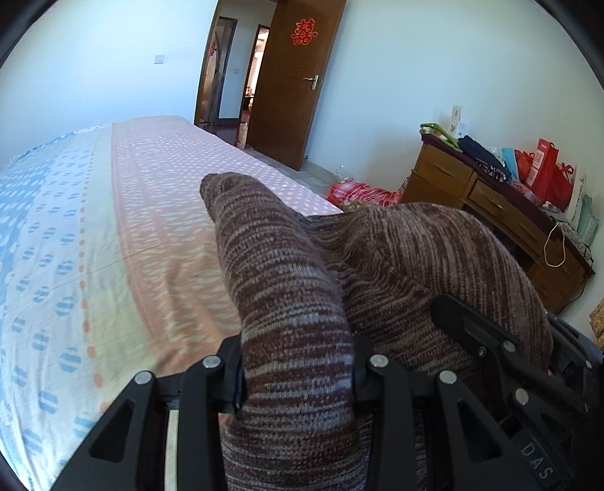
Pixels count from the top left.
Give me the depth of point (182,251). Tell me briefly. The camera sees point (182,251) at a depth of 24.4 centimeters.
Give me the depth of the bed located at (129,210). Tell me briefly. The camera sees the bed located at (129,210) at a depth of 28.3 centimeters.
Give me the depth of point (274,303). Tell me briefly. The camera sees point (274,303) at a depth of 8.7 centimeters.
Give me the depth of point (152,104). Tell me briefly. The camera sees point (152,104) at a depth of 147.7 centimeters.
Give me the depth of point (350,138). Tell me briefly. The camera sees point (350,138) at a depth of 190.3 centimeters.
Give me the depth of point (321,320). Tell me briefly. The camera sees point (321,320) at a depth of 8.3 centimeters.
